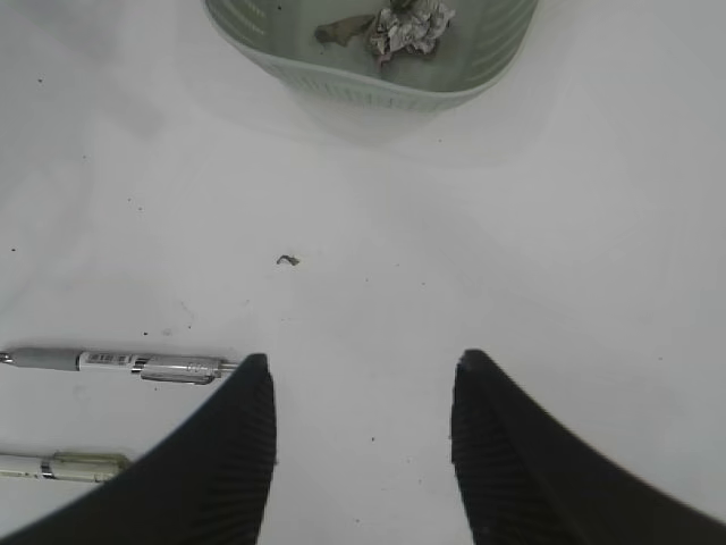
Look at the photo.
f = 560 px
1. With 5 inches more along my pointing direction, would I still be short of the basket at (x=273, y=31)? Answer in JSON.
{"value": true}
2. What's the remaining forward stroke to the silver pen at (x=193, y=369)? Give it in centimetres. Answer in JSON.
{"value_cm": 17.7}
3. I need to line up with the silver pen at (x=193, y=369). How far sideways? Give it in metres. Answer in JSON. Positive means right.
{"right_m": -0.096}
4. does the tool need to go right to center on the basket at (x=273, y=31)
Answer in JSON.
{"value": false}
